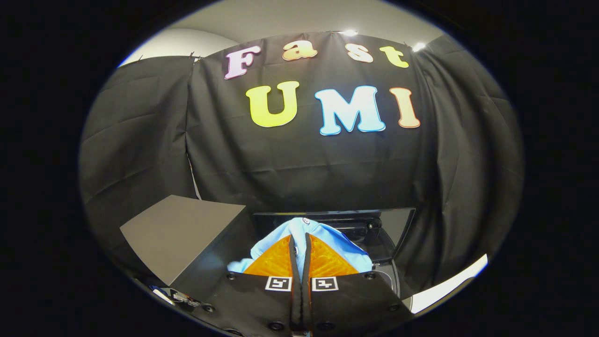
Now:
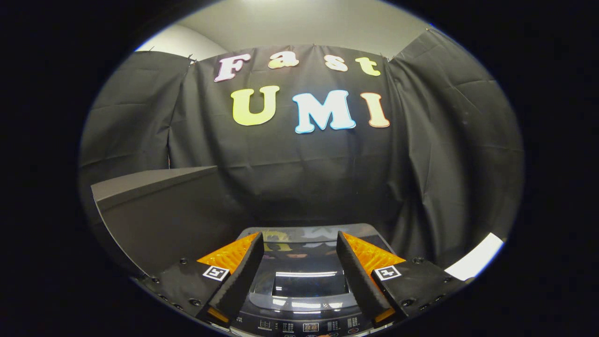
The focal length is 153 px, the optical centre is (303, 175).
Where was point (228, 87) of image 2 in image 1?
[241, 84]
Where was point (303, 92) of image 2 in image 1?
[325, 88]
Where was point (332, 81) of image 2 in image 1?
[358, 74]
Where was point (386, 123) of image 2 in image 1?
[417, 123]
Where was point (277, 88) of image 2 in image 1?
[296, 83]
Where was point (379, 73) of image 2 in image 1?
[407, 64]
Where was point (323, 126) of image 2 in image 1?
[350, 128]
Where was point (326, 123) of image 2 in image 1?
[354, 124]
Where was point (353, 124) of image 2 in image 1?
[382, 126]
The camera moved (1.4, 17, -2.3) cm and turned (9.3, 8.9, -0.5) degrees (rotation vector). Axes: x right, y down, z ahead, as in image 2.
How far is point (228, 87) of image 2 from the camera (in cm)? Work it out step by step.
Same point in image 1: (241, 84)
Lens distortion: too large to triangulate
Depth by eye ≈ 83.4 cm
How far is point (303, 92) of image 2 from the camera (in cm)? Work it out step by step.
Same point in image 1: (325, 88)
Lens distortion: too large to triangulate
Depth by eye ≈ 84.7 cm
